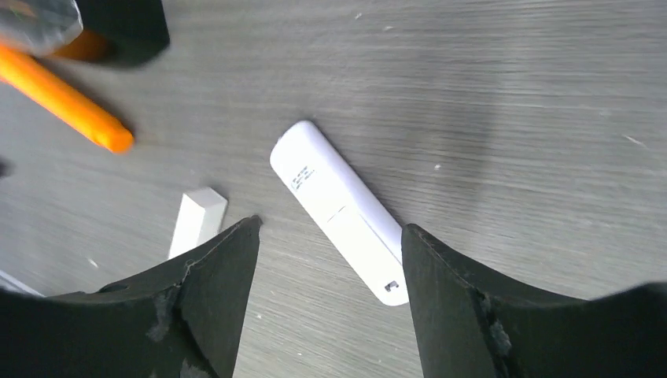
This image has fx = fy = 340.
Question: From the jaws, how far left or right is the white remote control?
Answer: Right by 0.3 in

Question: remaining gripper advance to the white remote control?
A. 1.2 in
B. 2.1 in
Answer: B

